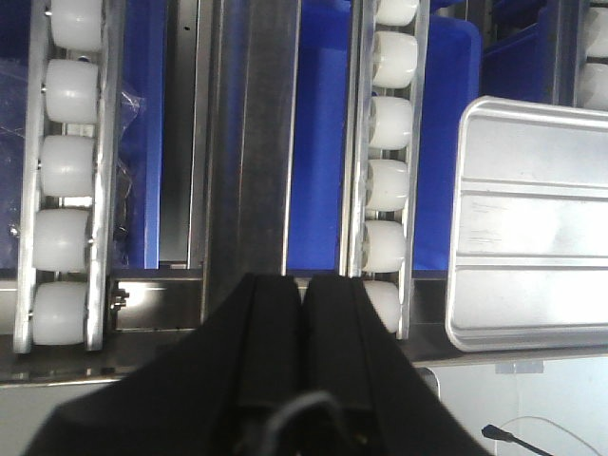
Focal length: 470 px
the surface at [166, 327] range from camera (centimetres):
26.0
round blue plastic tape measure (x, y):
Can't see any round blue plastic tape measure.
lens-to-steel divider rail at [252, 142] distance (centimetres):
24.4
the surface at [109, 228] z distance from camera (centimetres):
23.6
